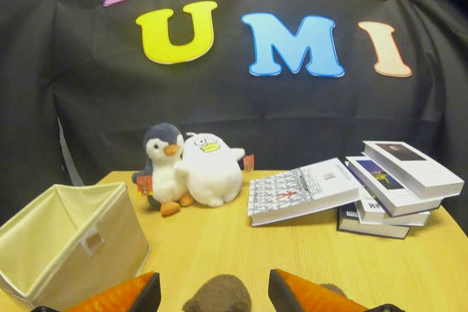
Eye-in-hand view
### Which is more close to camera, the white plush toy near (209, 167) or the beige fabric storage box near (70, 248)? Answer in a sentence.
For the white plush toy near (209, 167) versus the beige fabric storage box near (70, 248), closer to the camera is the beige fabric storage box.

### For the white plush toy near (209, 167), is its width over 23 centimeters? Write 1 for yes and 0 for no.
0

